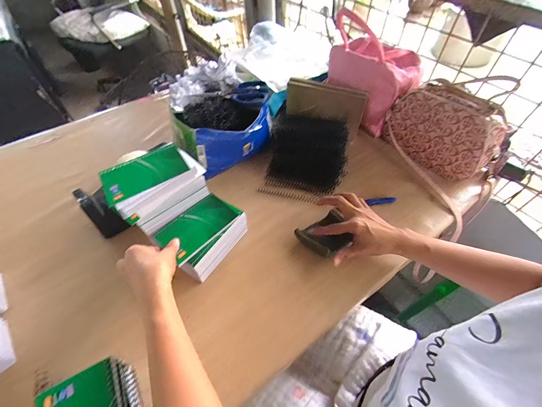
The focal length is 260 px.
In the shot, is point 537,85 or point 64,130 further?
point 64,130

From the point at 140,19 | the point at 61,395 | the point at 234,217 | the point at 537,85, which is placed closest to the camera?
the point at 61,395

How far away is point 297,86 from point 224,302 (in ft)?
1.788

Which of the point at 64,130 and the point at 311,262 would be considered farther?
the point at 64,130

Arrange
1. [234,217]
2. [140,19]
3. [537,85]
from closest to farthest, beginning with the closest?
[234,217] < [537,85] < [140,19]

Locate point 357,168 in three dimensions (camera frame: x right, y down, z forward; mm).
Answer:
(210, -84, 637)

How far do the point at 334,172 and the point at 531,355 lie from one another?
43.8cm

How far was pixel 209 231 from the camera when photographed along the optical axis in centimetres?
45.0

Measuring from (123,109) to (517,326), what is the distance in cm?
95.5

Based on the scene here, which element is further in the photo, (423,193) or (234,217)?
(423,193)

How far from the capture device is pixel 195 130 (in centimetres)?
51.0

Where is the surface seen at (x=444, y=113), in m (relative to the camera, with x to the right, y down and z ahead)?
(0.356, -0.185, 0.537)

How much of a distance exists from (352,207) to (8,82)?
2.327m

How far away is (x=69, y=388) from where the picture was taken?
30.2cm

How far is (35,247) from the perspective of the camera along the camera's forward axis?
51.9 cm

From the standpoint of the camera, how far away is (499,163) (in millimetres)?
603

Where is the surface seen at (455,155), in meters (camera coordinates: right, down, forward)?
(0.397, -0.104, 0.565)

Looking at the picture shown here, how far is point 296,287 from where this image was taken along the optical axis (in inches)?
18.04

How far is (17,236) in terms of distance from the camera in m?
0.540

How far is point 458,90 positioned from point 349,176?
0.276 m

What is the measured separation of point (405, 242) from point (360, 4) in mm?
679

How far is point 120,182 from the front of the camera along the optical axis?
0.415m

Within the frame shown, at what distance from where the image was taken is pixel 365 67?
624 millimetres
